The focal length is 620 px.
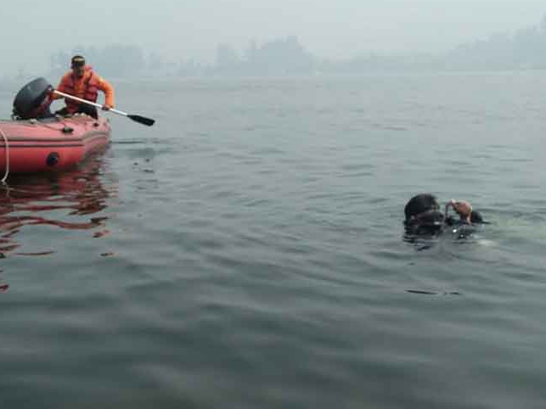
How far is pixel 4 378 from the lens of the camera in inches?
152

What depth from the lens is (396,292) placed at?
5541mm

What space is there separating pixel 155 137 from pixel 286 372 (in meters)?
17.9

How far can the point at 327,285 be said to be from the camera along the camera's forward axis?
570cm

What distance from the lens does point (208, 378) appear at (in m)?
3.90

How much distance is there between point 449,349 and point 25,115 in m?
10.7

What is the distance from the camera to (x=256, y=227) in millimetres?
7885

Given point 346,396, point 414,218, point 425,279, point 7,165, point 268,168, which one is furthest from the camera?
point 268,168

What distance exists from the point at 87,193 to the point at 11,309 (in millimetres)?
5338

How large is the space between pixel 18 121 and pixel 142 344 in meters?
8.41

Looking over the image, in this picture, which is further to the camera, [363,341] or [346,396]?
[363,341]

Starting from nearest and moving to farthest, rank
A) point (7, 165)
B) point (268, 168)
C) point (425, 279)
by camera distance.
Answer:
1. point (425, 279)
2. point (7, 165)
3. point (268, 168)

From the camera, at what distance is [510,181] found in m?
11.4

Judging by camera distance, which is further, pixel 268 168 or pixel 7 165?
pixel 268 168

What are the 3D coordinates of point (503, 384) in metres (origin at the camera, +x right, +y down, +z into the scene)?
(1.45, 1.14, 3.91)

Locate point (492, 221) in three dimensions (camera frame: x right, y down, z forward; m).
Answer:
(2.85, 0.23, 8.22)

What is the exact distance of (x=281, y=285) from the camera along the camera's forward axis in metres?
5.70

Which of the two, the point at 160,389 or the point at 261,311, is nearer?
the point at 160,389

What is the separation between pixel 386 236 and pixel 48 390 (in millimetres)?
4749

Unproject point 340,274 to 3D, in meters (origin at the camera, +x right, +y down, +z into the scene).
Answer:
(0.65, 0.69, 6.02)

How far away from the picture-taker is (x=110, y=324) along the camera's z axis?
188 inches

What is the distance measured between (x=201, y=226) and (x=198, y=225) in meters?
0.07

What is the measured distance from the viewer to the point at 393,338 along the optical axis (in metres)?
4.55
